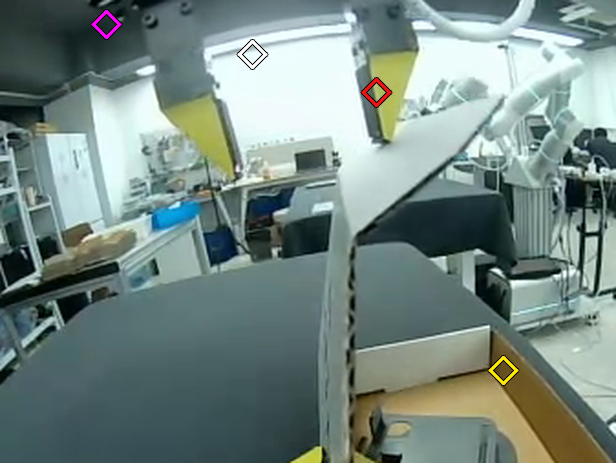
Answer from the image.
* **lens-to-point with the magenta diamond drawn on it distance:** 3.79m
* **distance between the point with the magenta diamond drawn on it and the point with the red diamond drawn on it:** 5.13m
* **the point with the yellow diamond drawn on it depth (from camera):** 0.26m
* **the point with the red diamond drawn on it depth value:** 0.14m
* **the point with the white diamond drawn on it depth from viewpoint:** 4.61m
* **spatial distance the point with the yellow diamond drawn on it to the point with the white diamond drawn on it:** 5.07m
